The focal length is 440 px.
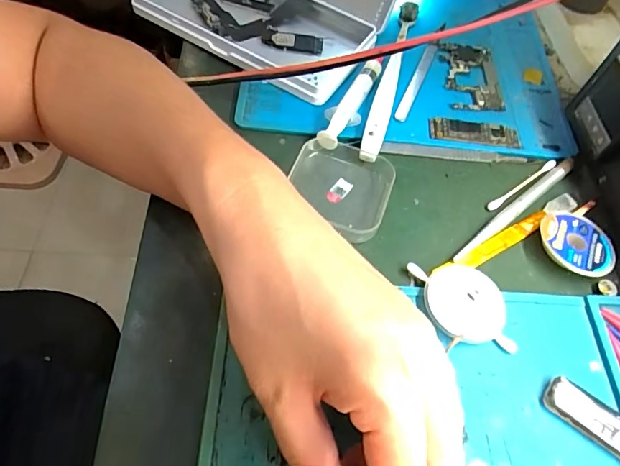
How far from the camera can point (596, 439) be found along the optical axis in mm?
217

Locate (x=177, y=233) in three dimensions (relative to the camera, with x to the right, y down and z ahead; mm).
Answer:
(-77, 0, 257)

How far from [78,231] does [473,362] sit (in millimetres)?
1064

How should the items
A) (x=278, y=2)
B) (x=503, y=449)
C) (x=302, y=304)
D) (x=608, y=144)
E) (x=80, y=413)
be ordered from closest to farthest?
(x=302, y=304), (x=503, y=449), (x=608, y=144), (x=278, y=2), (x=80, y=413)

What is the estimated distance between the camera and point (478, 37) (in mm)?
372

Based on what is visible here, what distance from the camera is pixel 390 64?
33.1 centimetres

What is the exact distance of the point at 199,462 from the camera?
20.0cm

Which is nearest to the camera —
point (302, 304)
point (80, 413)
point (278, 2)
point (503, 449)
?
point (302, 304)

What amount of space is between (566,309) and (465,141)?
0.418ft

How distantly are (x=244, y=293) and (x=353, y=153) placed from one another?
154 millimetres

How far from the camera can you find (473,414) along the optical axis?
22.3 centimetres

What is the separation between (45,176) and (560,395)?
3.991 ft

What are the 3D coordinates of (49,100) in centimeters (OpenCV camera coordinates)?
(-15.4, -7.8, 26.1)

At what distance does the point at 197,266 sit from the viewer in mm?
249

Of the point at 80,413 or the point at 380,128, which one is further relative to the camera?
the point at 80,413

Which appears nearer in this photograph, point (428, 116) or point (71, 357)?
point (428, 116)

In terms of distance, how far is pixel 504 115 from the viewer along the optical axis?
326 millimetres

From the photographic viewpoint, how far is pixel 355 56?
274 mm

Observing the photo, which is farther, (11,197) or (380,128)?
(11,197)

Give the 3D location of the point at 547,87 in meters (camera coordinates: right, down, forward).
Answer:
(0.188, -0.115, 0.347)

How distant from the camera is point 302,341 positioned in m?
0.157

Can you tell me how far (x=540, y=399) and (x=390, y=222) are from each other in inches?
4.86

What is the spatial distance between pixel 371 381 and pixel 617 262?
0.208 m
